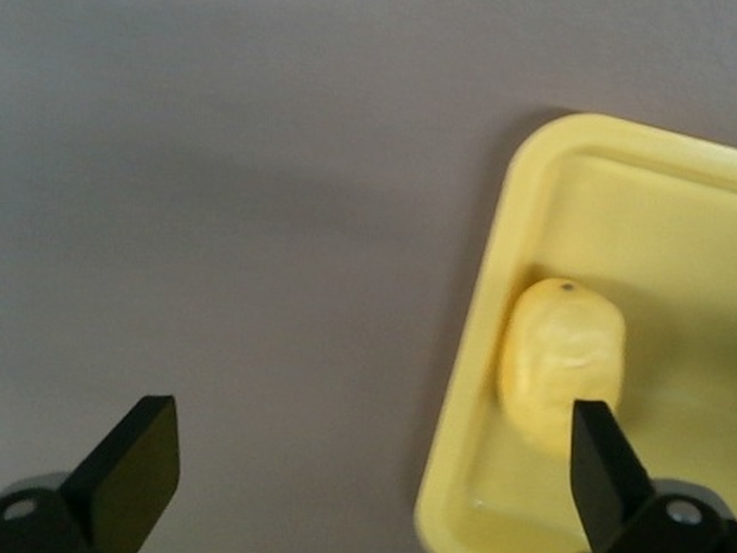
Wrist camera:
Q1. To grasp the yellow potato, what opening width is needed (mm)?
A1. 54 millimetres.

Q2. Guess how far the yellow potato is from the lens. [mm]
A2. 294 millimetres.

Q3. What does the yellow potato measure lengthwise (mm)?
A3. 81 millimetres.

